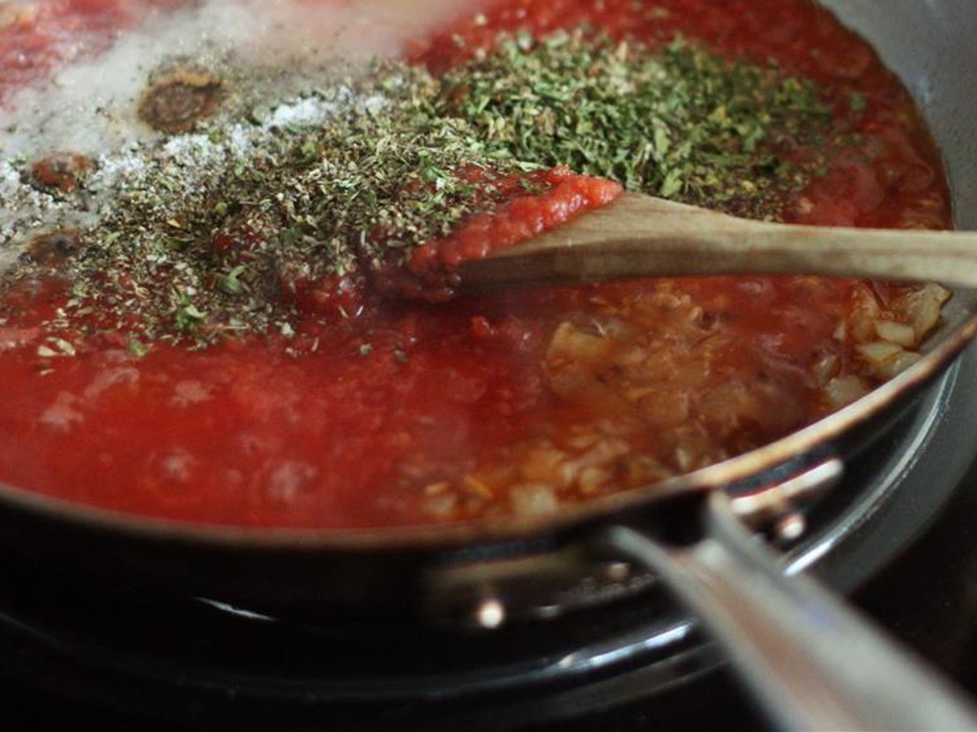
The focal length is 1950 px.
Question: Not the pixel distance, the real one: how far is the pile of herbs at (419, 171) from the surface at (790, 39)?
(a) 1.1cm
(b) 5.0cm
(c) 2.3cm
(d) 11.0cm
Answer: (d) 11.0cm

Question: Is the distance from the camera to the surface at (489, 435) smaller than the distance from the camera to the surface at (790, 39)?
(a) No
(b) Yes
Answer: (b) Yes

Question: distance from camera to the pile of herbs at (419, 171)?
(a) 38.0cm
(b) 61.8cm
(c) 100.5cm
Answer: (a) 38.0cm

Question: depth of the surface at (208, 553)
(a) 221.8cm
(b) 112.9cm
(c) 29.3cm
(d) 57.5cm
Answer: (c) 29.3cm

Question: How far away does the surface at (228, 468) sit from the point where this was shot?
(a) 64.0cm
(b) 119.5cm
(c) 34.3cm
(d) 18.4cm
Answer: (c) 34.3cm

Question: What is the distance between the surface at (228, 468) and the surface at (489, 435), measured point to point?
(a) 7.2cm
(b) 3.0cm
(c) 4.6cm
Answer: (c) 4.6cm

